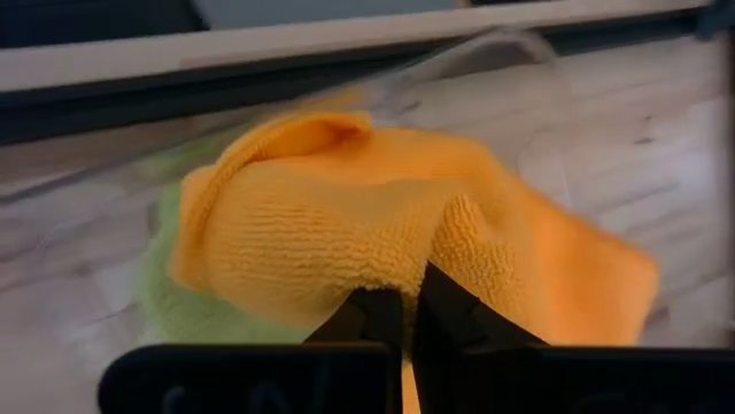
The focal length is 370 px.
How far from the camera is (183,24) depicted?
0.607 ft

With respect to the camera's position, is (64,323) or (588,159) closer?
(64,323)

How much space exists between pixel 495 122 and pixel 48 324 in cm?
28.6

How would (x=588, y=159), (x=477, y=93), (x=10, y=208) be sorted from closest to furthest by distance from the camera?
(x=10, y=208)
(x=477, y=93)
(x=588, y=159)

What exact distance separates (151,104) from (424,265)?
168mm

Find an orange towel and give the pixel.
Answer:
[343, 219]

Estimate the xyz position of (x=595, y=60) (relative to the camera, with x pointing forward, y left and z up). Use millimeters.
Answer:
(290, -177, 118)

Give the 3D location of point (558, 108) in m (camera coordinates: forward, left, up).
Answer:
(0.281, -0.143, 0.077)

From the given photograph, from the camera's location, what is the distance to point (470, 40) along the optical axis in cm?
24.4

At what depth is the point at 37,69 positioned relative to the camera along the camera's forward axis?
16.1 cm

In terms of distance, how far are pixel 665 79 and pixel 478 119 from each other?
20.0 centimetres

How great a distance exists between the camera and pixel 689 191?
348 mm

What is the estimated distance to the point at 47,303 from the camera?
0.181 meters

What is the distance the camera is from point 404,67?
233 millimetres

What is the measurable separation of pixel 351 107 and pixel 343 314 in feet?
0.576

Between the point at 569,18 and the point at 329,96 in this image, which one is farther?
the point at 569,18

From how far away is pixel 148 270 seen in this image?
19.2 centimetres

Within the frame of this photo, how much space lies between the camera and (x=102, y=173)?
0.183m
